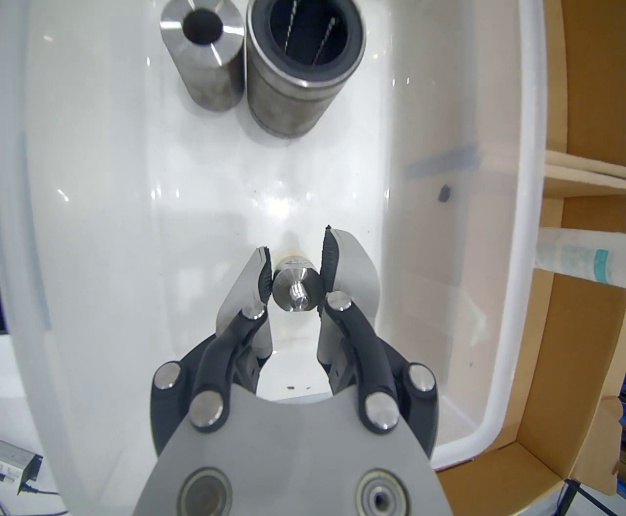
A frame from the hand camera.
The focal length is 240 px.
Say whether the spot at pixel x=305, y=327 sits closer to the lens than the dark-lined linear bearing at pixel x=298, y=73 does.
No.
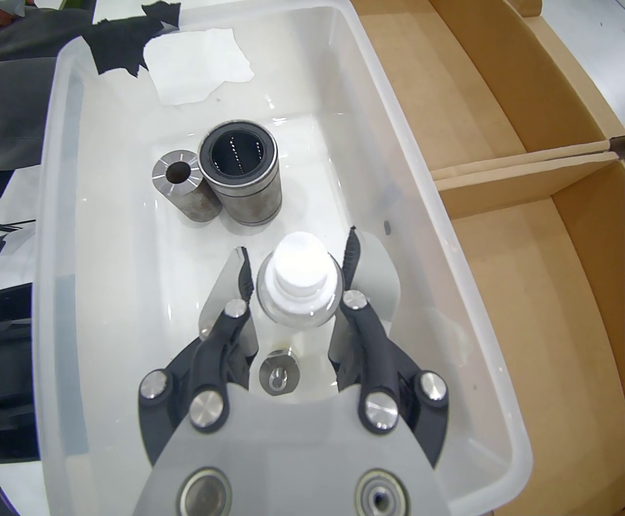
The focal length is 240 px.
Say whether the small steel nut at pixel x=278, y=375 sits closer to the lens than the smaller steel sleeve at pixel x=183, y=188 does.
Yes.
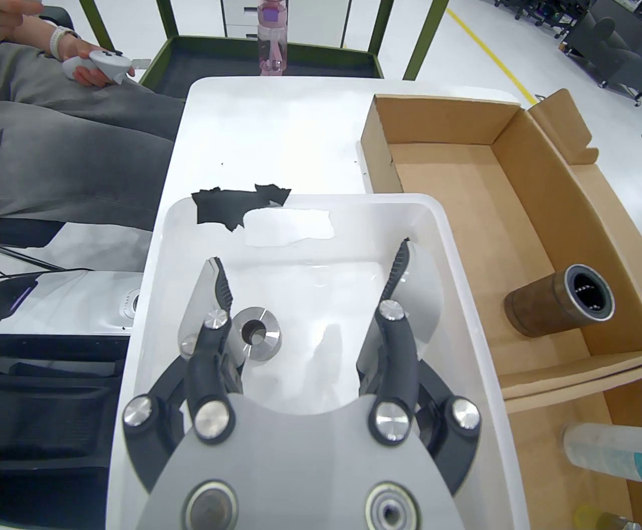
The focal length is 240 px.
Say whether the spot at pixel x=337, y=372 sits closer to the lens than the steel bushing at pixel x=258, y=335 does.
No.
